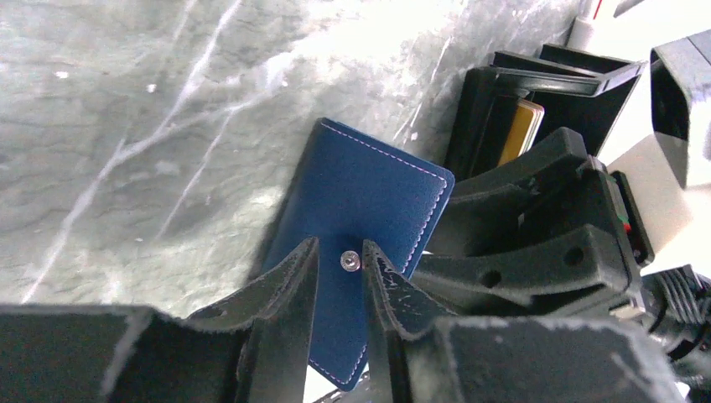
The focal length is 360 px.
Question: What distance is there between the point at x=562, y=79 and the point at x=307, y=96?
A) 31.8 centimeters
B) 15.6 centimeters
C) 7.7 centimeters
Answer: B) 15.6 centimeters

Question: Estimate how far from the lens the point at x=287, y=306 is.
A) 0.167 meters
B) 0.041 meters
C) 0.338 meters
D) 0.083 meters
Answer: D) 0.083 meters

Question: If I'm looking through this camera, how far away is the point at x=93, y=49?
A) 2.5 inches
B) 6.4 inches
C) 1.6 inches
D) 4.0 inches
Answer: D) 4.0 inches

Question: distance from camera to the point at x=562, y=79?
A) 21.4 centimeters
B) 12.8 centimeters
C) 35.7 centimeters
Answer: A) 21.4 centimeters

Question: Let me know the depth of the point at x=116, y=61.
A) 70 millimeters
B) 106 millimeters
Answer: B) 106 millimeters

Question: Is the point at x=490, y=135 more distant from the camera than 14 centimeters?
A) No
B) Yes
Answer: B) Yes

